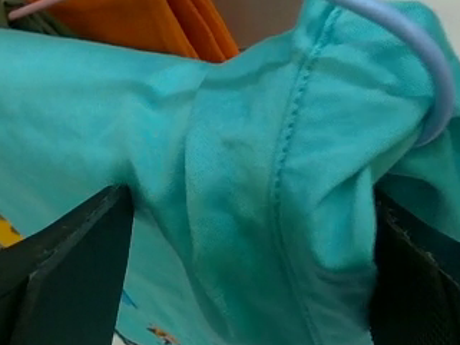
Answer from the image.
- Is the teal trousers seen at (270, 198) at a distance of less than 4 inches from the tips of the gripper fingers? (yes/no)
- Yes
